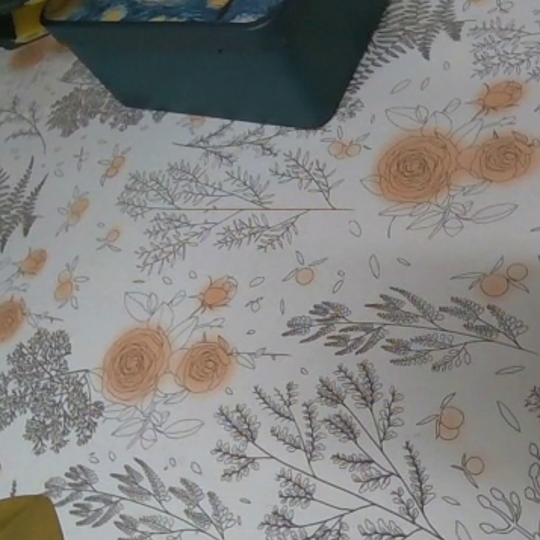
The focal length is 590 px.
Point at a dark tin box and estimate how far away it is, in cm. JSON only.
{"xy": [270, 61], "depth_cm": 28.6}
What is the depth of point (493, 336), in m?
0.243
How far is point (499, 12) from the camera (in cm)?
32.2
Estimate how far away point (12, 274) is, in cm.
36.4
